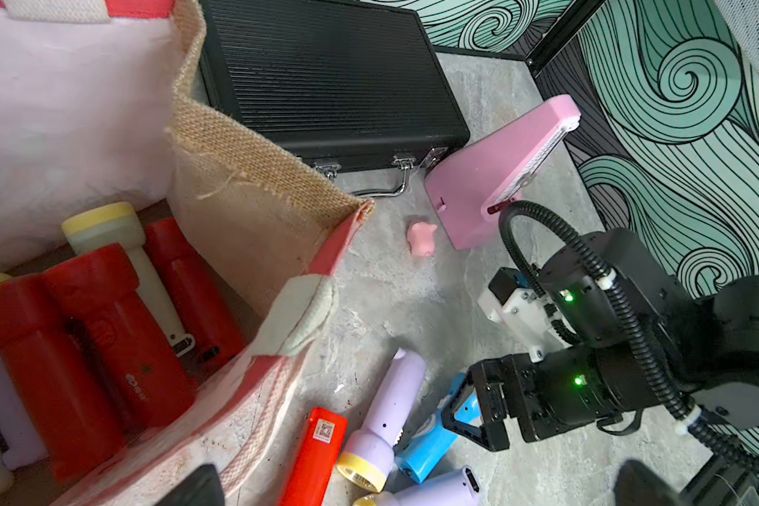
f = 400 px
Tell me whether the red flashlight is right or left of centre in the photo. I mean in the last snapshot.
left

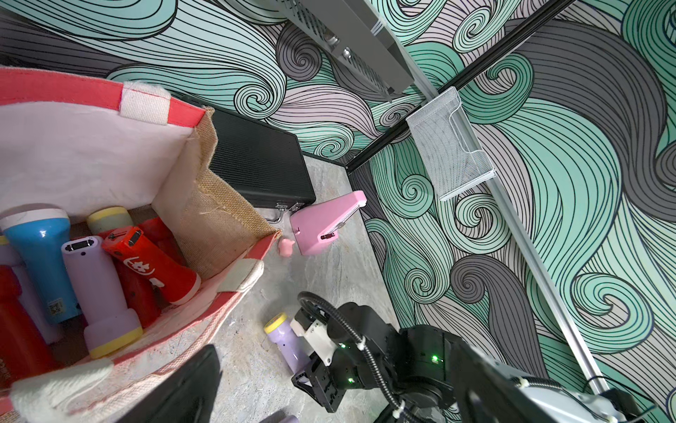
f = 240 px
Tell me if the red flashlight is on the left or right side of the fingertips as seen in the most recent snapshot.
left

